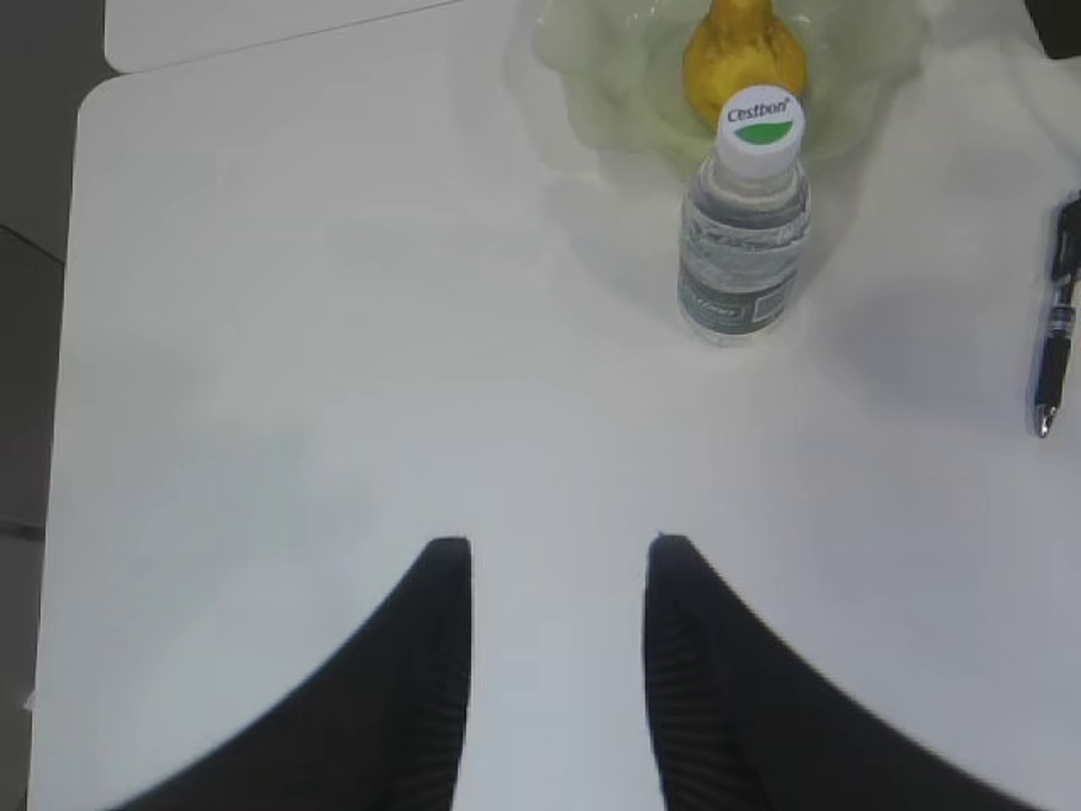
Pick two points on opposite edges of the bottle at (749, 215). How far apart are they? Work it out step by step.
Real span ~ 5.4 cm
Opposite edges: (683, 213), (810, 218)
Apparent span = sqrt((810 - 683)**2 + (218 - 213)**2) = 127 px
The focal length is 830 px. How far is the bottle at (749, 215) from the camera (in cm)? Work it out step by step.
Depth = focal length * real span / apparent span = 830 * 5.4 / 127 = 35.3 cm
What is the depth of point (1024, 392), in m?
0.436
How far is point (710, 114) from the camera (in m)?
0.488
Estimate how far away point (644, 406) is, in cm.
46.6
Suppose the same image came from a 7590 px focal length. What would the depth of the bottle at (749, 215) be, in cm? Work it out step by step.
Depth = focal length * real span / apparent span = 7590 * 5.4 / 127 = 322.7 cm
